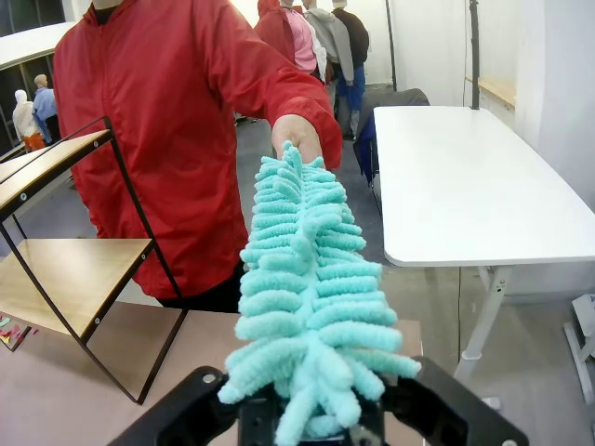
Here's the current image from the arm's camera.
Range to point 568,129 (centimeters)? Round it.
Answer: 100cm
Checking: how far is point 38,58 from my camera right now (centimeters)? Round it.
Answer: 405cm
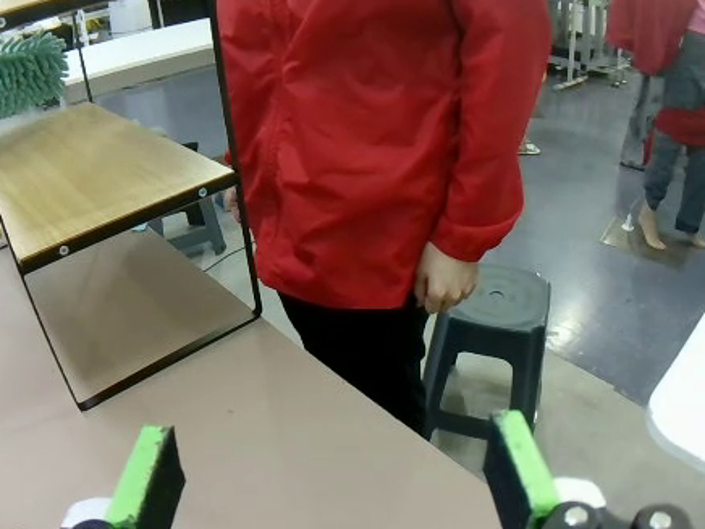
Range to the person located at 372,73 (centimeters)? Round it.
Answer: 62cm
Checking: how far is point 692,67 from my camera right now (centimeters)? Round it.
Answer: 184cm
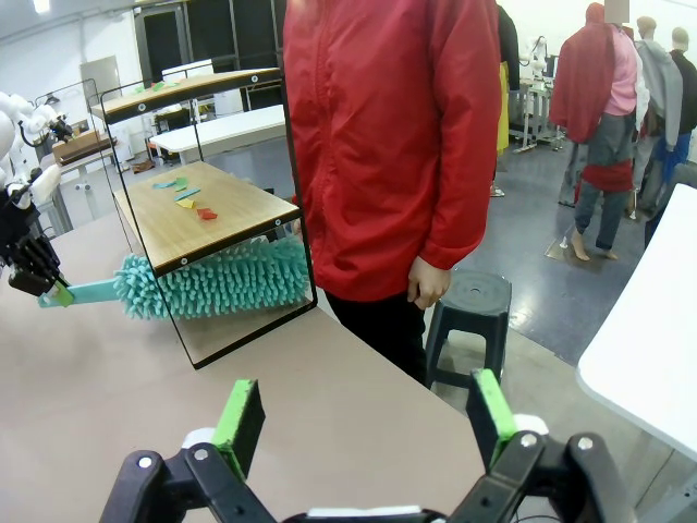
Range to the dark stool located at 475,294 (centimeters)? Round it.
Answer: 131cm
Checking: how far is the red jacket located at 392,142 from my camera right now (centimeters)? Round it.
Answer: 55cm
